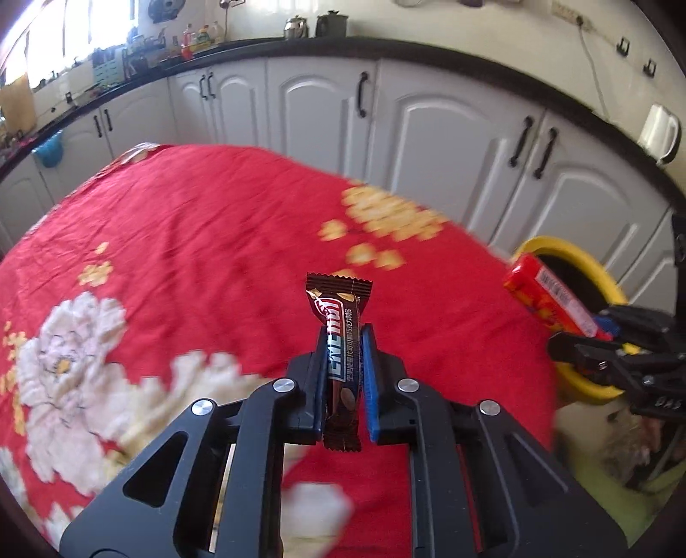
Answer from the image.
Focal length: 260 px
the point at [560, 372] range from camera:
13.8cm
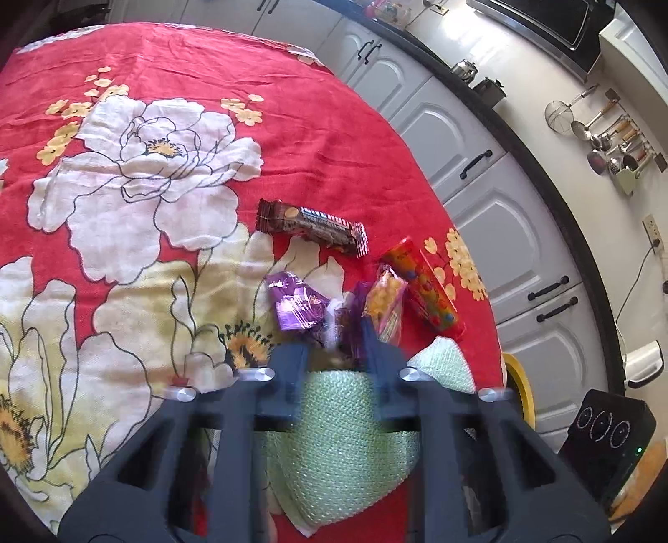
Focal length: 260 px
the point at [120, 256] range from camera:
9.3cm
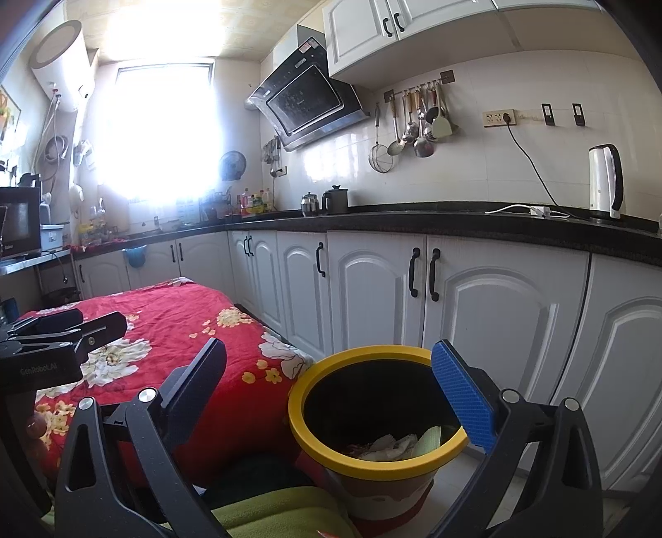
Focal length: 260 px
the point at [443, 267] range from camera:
55.1cm
